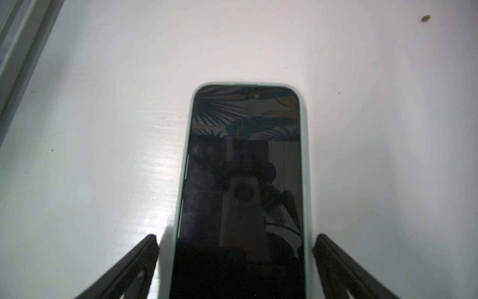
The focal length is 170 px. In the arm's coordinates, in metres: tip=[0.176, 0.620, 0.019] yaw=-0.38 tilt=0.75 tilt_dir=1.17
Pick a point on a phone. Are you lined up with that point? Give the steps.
Phone: at (241, 223)
Where the gripper would land, going straight down: (236, 242)
Offset right in the image ≈ 0.003 m
Offset up in the image ≈ 0.010 m
Image right, in the arm's axes = (cos(yaw), sin(yaw)) = (cos(-0.38), sin(-0.38)) = (0.929, -0.371)
Image up, in the arm's axes = (-sin(yaw), cos(yaw)) = (0.371, 0.929)
Move = offset right * image right + offset up * image up = 0.003 * (0.929, -0.371) + 0.010 * (0.371, 0.929) = (0.006, 0.008) m
Target = tip + move = (0.176, 0.620) + (0.006, 0.008) = (0.182, 0.628) m
Distance to move = sqrt(0.006^2 + 0.008^2) = 0.010 m
Lined up (within 0.02 m)? 0.010 < 0.02, so yes
